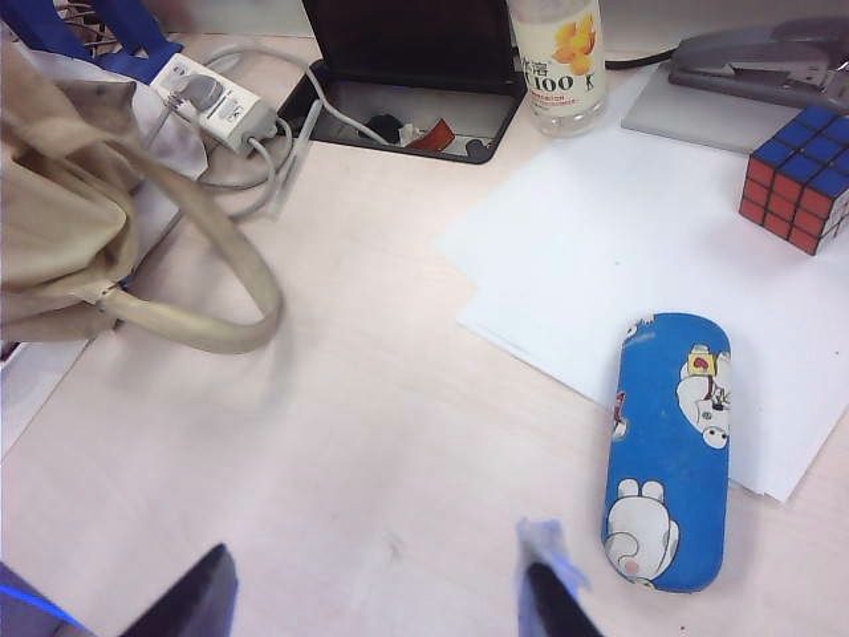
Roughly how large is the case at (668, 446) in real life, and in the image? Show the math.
True span ≈ 15.8 cm
Edge pixels: (659, 587), (677, 313)
Apparent span = √((677 − 659)² + (587 − 313)²) = 275 px
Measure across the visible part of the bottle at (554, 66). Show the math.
True span ≈ 6.5 cm
Edge pixels: (521, 70), (604, 61)
Apparent span = √((604 − 521)² + (70 − 61)²) = 83 px
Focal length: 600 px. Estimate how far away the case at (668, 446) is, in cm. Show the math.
Distance = focal length × true span / apparent span = 600 × 15.8 / 275 = 34.5 cm
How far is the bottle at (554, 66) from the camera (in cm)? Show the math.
Distance = focal length × true span / apparent span = 600 × 6.5 / 83 = 47.0 cm
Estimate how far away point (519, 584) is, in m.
0.351
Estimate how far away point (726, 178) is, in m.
0.453
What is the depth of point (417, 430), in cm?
42.0
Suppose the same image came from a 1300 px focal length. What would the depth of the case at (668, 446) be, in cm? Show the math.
Distance = focal length × true span / apparent span = 1300 × 15.8 / 275 = 74.7 cm
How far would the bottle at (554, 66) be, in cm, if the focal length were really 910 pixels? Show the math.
Distance = focal length × true span / apparent span = 910 × 6.5 / 83 = 71.3 cm
